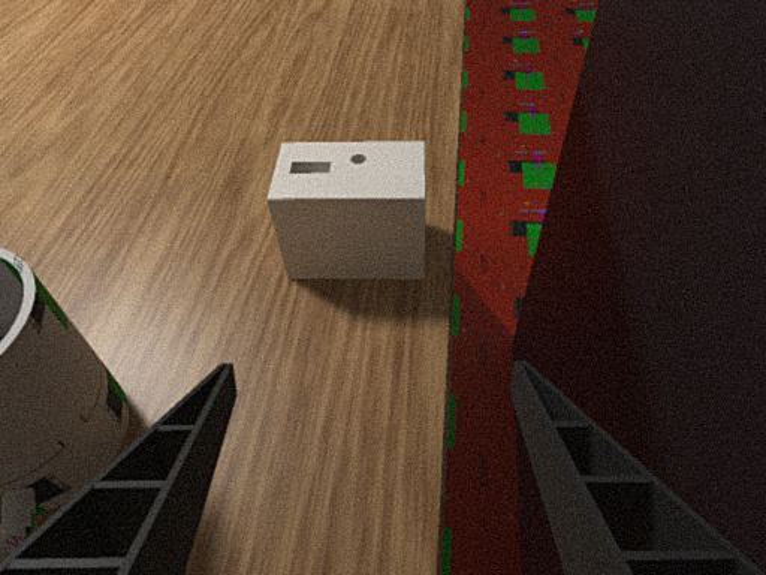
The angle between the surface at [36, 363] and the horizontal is 90°.
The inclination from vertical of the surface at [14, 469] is 1°.
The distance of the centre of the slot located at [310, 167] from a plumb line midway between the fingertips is 14.2 centimeters.
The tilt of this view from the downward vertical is 40°.
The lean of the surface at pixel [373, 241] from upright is 0°.
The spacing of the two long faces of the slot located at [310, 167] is 0.9 centimeters.
